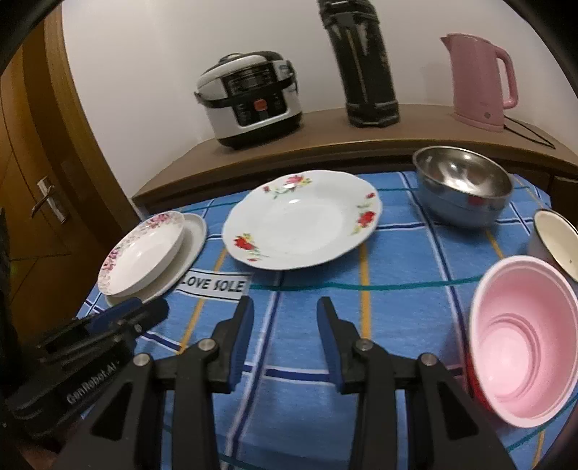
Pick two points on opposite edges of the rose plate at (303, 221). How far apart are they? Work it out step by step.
Physical span ~ 17.4 cm
Edges: (221, 236), (382, 204)
Span in pixels = sqrt((382 - 221)**2 + (236 - 204)**2) = 164 px
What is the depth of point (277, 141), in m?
0.406
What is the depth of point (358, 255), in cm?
20.5
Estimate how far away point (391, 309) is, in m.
0.155
